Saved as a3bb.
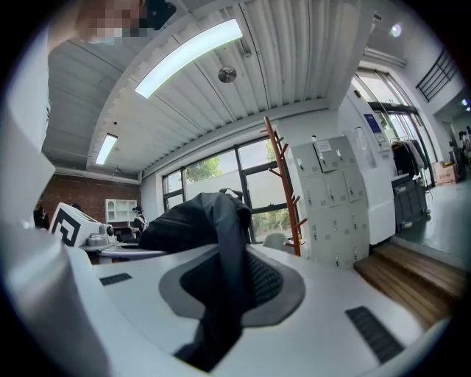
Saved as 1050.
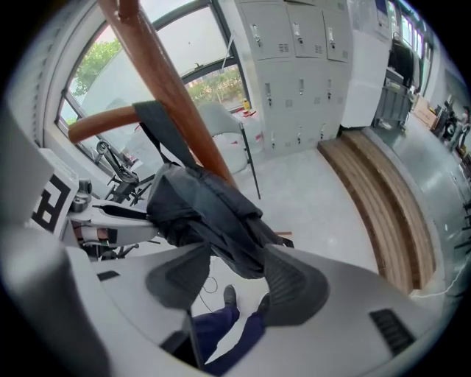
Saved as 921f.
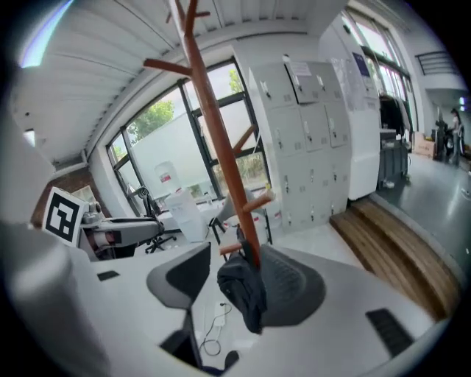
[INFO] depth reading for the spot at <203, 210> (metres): 1.81
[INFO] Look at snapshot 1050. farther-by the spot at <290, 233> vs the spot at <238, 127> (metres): 0.11
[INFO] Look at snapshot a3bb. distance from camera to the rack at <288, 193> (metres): 0.57
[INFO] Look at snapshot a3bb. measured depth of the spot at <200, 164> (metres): 2.82
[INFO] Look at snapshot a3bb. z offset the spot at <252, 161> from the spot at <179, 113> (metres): 0.74
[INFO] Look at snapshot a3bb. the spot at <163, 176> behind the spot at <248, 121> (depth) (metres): 1.19
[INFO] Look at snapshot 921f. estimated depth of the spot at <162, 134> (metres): 1.67
